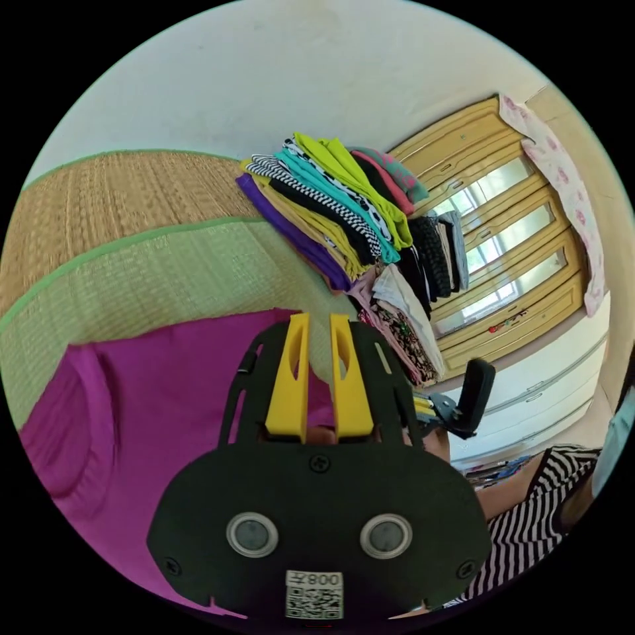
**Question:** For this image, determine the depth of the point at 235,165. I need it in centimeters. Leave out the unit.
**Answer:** 38.1

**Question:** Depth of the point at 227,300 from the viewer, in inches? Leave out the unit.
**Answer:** 9.4

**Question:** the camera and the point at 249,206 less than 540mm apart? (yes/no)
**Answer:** Yes

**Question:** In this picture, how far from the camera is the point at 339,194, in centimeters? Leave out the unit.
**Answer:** 31.7

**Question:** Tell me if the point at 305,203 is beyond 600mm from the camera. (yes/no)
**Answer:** No

